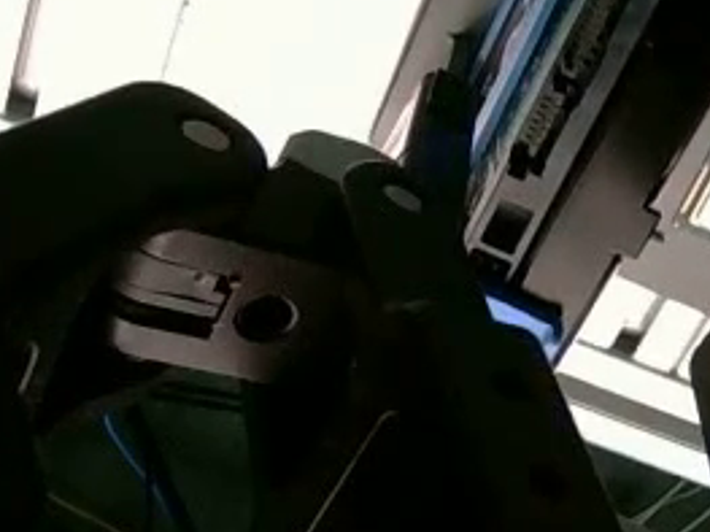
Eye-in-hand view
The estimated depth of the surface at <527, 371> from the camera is 3.6 in.
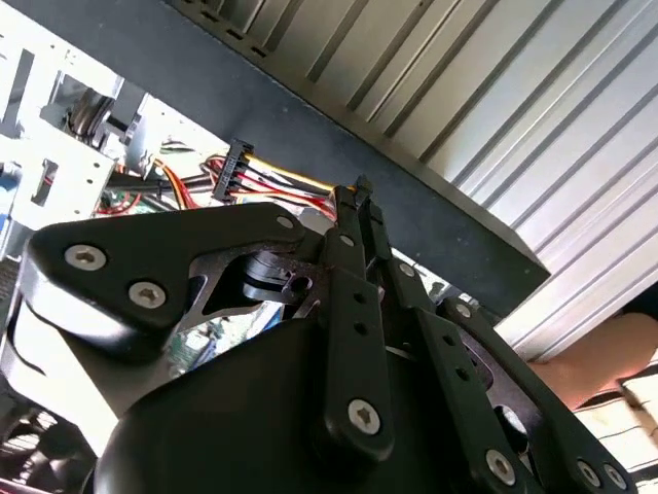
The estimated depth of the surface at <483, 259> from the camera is 8.2 in.
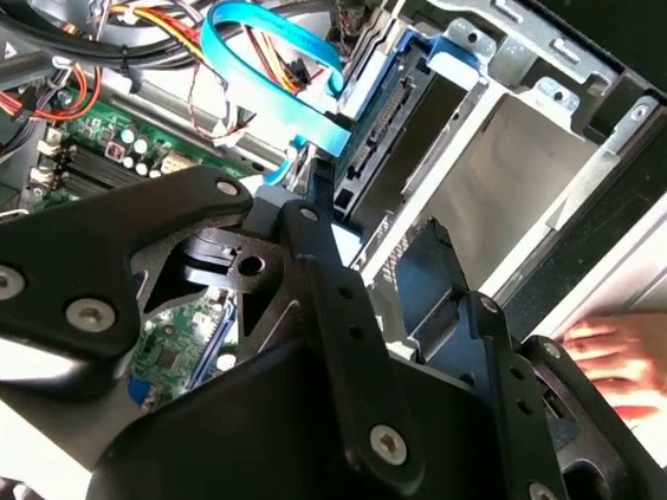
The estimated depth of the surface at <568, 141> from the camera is 7.6 in.
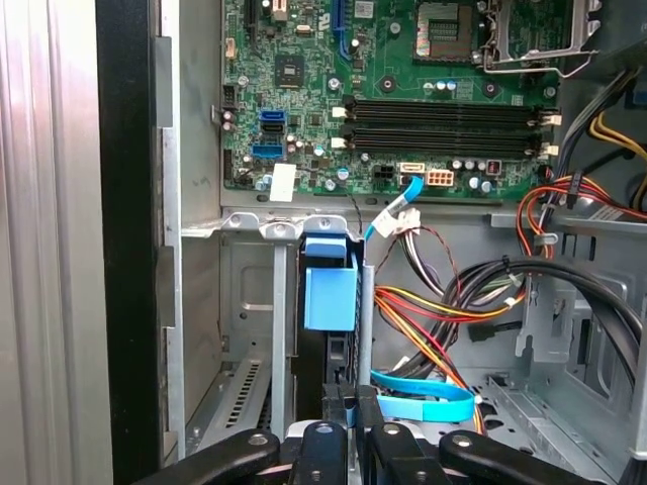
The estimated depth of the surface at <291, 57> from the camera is 11.2 in.
